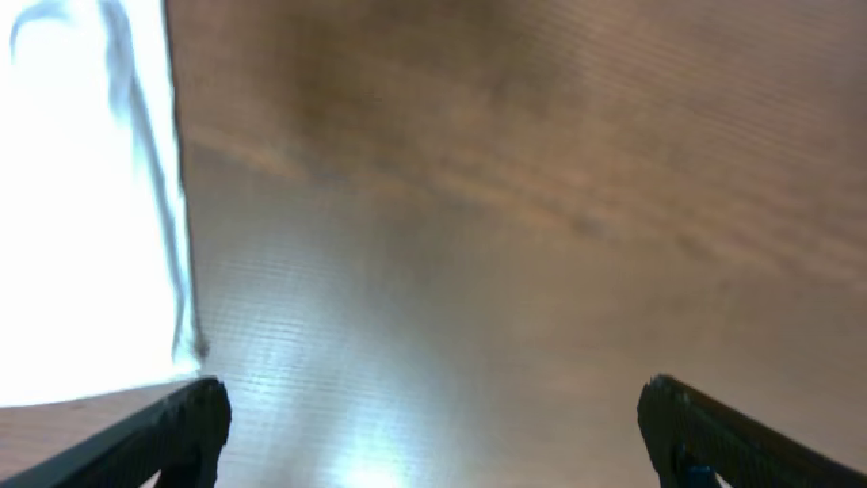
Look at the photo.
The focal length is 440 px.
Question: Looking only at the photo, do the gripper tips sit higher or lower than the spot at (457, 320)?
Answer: lower

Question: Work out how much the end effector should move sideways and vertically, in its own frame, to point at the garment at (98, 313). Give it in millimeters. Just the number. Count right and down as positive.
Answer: -164, 51

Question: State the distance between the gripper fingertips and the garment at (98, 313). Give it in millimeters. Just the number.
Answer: 201

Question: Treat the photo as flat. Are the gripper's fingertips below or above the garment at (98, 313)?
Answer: below

